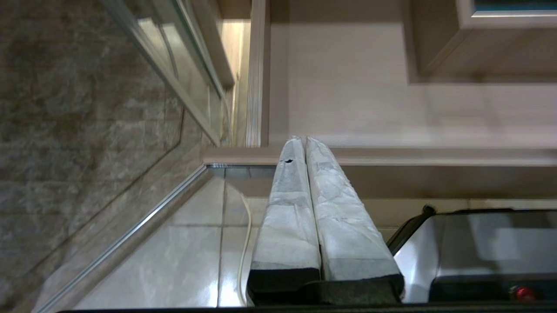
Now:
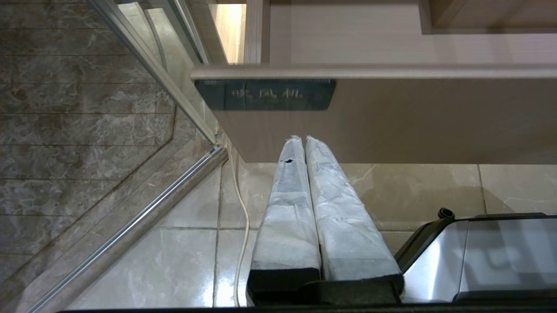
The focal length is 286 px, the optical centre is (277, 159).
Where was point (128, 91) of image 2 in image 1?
[139, 99]
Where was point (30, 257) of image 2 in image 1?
[49, 252]
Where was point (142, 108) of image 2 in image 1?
[152, 115]
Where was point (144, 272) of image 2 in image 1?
[154, 266]
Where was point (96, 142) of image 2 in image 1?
[110, 146]
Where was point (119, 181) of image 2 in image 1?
[131, 182]
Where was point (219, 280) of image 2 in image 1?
[223, 273]
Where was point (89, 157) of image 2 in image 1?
[103, 160]
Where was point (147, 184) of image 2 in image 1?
[157, 185]
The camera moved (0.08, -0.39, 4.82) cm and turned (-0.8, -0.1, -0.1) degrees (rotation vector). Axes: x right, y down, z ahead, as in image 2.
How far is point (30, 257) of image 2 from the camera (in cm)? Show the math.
In image 1: (49, 252)
Lens distortion: small
Corrected for the turn = (49, 252) rotated by (0.8, 0.1, 0.1) degrees = (51, 247)
Disparity in x = 51 - 30 = 21 px
Pixels from centre = 51 - 277 = -226 px
Depth = (focal length * move right - pixels from centre * move ahead) / disparity = (286 * 0.08 - (-226) * 4.82) / 21 = (22.88 - (-1089.32)) / 21 = 1112.2 / 21 = 53.0 cm
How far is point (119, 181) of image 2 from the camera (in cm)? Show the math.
In image 1: (131, 182)
Lens distortion: small
Corrected for the turn = (131, 182) rotated by (0.8, 0.1, 0.1) degrees = (132, 178)
Disparity in x = 132 - 119 = 13 px
Pixels from centre = 132 - 277 = -145 px
Depth = (focal length * move right - pixels from centre * move ahead) / disparity = (286 * 0.08 - (-145) * 4.82) / 13 = (22.88 - (-698.9)) / 13 = 721.78 / 13 = 55.5 cm
